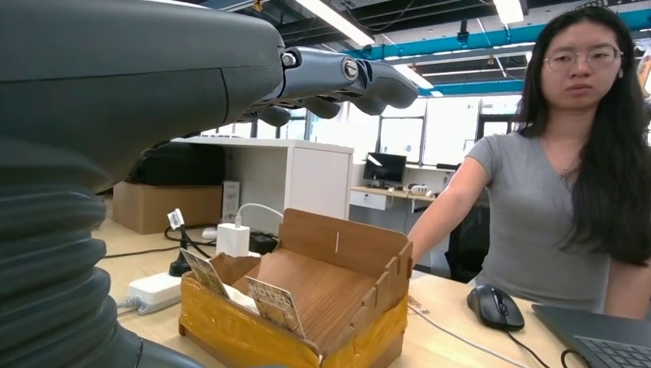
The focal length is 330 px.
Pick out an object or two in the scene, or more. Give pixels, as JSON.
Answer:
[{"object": "cardboard box", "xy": [307, 307]}]

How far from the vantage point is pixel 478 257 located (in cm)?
104.1
